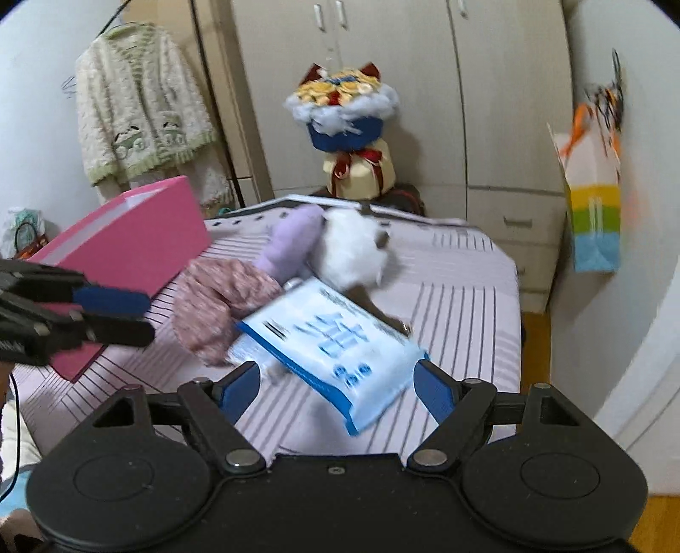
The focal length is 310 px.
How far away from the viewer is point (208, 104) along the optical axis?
1060 millimetres

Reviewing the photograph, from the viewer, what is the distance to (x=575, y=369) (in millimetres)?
616

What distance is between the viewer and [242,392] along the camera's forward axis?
11.6 cm

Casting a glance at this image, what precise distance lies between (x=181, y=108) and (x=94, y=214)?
0.862m

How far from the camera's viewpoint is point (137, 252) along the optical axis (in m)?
0.320

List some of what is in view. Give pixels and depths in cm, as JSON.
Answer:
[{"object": "tissue pack", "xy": [331, 340], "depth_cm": 21.3}, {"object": "knitted cardigan", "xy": [140, 115], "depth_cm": 85.7}]

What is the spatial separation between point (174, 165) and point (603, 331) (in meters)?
1.448

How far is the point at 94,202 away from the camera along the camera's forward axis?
4.181ft

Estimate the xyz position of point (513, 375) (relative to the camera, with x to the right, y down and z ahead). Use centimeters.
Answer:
(12.9, 5.8, 19.9)

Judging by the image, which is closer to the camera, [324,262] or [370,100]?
[324,262]

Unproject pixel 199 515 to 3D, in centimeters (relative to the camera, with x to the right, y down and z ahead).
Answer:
(-2.3, 3.7, 4.0)

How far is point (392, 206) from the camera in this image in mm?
812

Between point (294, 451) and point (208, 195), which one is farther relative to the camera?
point (208, 195)

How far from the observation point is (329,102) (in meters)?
0.639

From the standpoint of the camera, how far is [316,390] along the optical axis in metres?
0.216

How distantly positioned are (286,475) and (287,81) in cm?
110.7

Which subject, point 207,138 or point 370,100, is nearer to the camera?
point 370,100

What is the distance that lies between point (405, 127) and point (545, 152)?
0.443 metres
